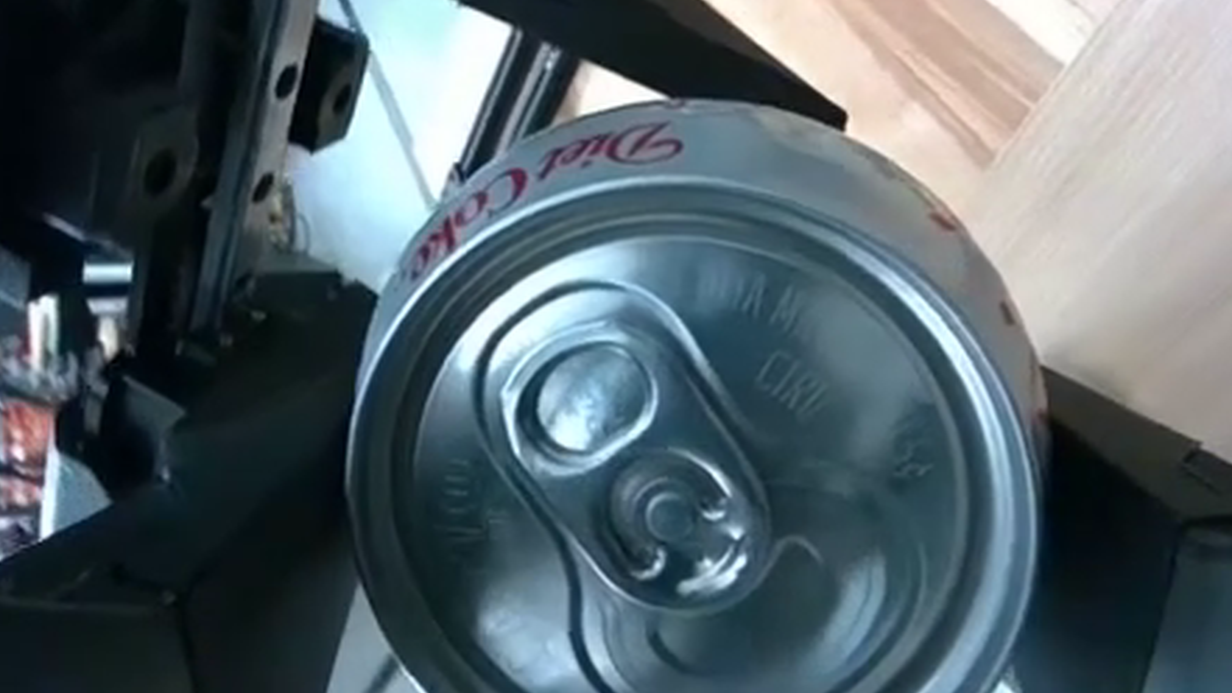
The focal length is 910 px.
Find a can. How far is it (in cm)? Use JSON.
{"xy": [697, 417], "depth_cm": 7.4}
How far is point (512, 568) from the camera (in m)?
0.08
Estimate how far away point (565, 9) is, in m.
0.12
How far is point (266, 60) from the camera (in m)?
0.14
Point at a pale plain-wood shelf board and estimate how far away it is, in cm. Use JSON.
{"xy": [1199, 208], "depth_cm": 28.2}
